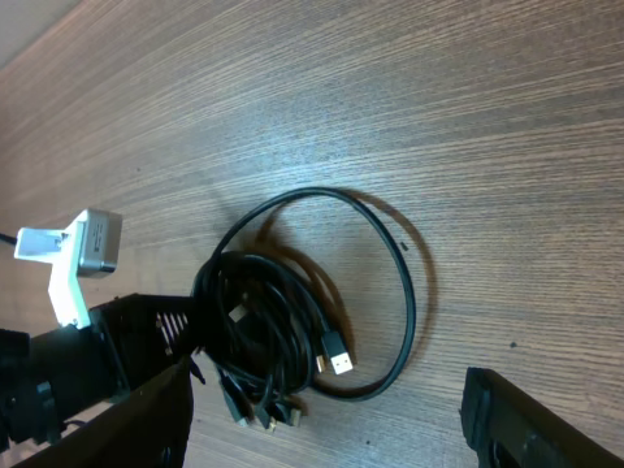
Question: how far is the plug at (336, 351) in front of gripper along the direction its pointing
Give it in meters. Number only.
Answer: 0.156

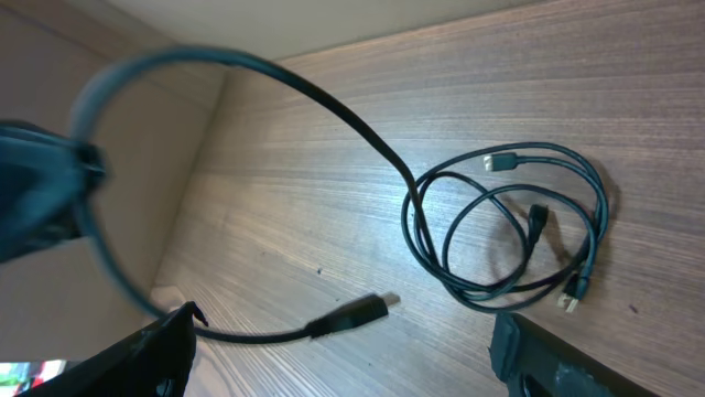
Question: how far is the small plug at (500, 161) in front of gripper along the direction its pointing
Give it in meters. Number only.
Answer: 0.287

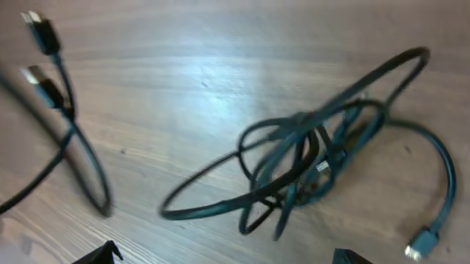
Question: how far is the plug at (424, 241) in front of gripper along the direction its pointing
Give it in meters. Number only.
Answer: 0.117

